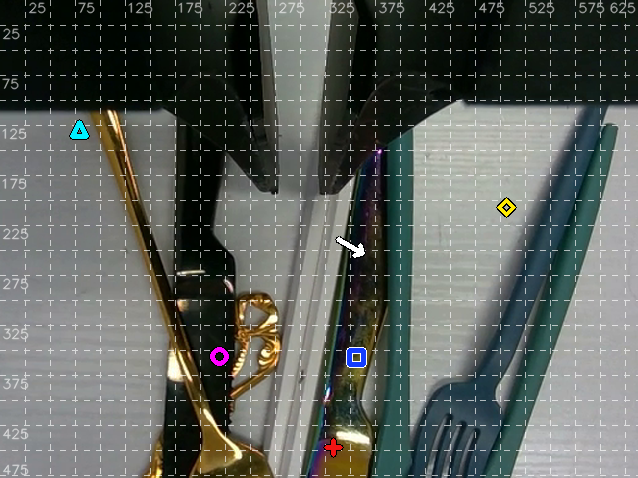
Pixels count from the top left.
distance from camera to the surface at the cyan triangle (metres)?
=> 0.155m
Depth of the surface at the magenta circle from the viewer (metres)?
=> 0.140m
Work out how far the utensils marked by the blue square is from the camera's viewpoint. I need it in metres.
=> 0.145m
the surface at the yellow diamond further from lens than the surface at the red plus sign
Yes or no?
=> yes
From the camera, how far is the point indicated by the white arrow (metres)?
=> 0.153m
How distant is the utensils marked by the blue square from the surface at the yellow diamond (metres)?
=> 0.073m
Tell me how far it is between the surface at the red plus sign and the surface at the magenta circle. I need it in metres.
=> 0.043m
